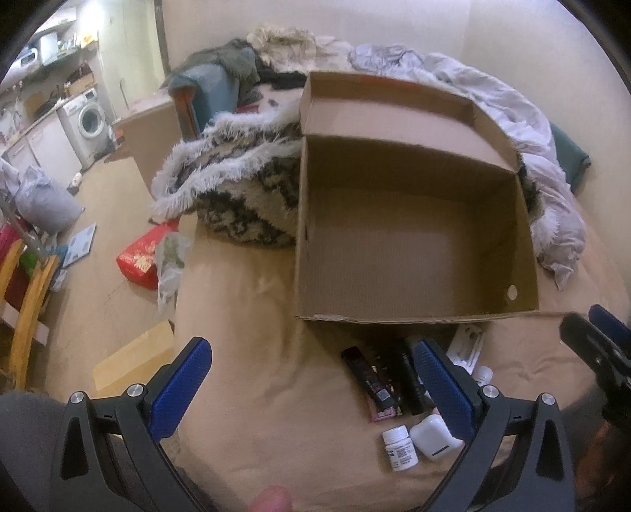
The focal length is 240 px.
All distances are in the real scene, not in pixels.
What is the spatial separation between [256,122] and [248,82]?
0.675 m

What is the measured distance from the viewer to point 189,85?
1.113 feet

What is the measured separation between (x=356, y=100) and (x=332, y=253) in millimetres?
249

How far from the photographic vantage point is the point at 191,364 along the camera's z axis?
8.6cm

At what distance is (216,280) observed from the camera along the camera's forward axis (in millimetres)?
305

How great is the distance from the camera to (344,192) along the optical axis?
1.058 feet

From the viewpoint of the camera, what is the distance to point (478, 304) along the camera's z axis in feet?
0.938

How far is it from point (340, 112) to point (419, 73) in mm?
939

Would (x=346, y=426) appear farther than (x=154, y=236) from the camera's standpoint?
No

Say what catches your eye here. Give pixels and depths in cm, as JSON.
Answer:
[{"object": "red bag", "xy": [142, 256], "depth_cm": 77.0}, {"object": "fluffy patterned blanket", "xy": [237, 185], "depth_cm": 29.2}, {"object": "white pill bottle", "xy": [400, 447], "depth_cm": 17.5}, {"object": "white earbud case", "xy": [434, 437], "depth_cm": 17.6}]

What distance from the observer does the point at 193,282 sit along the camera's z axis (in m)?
0.305

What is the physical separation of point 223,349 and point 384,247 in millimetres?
235

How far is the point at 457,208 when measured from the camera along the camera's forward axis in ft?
1.045

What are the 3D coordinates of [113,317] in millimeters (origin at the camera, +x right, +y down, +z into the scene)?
(-813, 200, 726)

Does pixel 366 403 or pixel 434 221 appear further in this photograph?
pixel 434 221

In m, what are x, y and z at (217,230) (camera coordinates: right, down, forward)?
(-0.137, -0.053, 0.329)

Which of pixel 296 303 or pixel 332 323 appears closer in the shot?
pixel 296 303

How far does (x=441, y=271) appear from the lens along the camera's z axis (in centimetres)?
29.9
